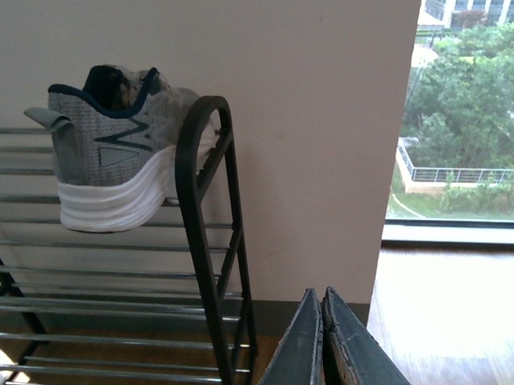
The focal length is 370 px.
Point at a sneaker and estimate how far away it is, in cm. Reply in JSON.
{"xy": [116, 128], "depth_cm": 26.6}
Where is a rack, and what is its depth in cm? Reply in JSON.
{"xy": [65, 335], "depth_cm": 79.8}
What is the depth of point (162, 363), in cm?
75.8
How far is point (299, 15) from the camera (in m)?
0.41
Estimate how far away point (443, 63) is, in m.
0.84
